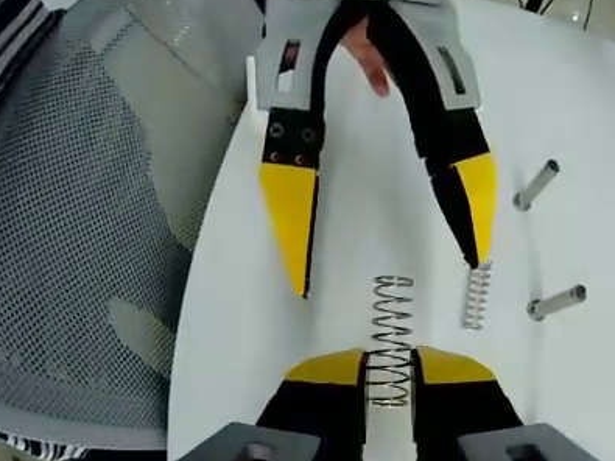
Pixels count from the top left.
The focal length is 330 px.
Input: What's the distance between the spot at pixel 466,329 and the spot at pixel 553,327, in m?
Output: 0.073 m
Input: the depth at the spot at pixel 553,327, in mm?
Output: 186 mm
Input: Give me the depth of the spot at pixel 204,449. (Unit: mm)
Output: 57 mm
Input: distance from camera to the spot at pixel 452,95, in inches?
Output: 4.8 in
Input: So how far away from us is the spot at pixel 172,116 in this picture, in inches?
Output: 10.3 in
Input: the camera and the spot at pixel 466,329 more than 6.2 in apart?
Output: yes
